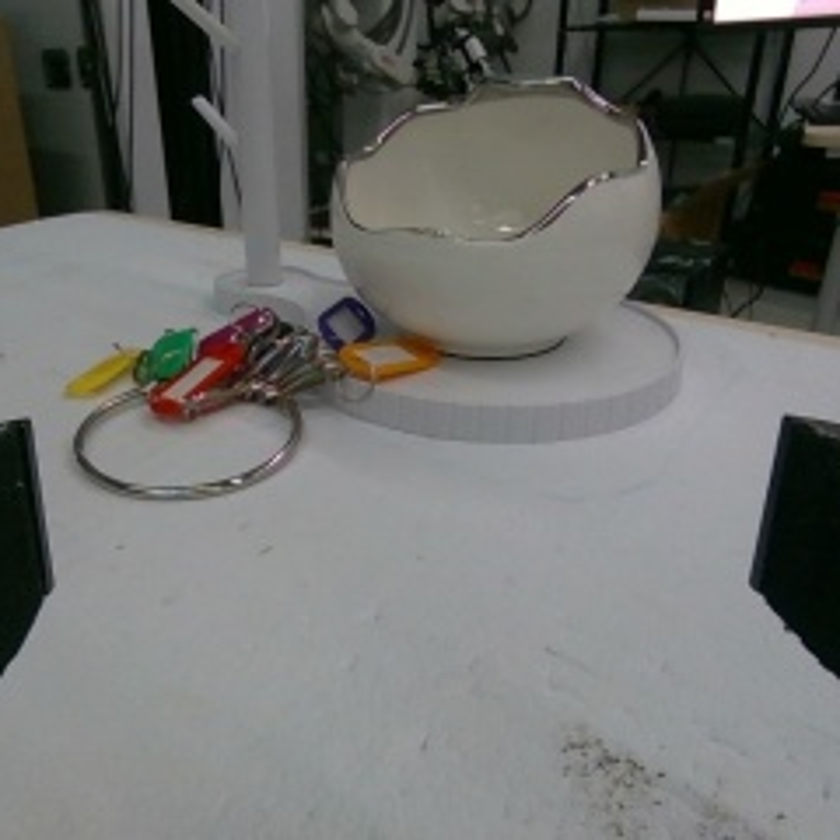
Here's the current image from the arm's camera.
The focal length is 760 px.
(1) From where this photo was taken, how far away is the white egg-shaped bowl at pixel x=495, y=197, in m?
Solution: 0.364 m
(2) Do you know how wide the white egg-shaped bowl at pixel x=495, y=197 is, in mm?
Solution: 126 mm
